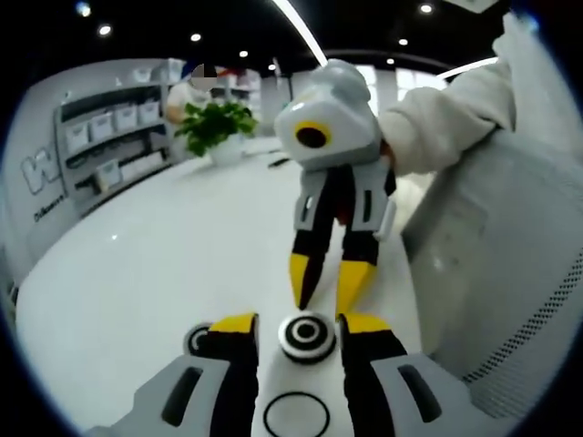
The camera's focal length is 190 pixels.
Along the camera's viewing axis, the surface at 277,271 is 8 in out.
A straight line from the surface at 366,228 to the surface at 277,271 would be 5 in long.
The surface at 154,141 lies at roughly 81 in from the camera.
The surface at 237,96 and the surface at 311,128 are 166 in apart.
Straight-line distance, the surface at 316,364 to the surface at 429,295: 6 in.
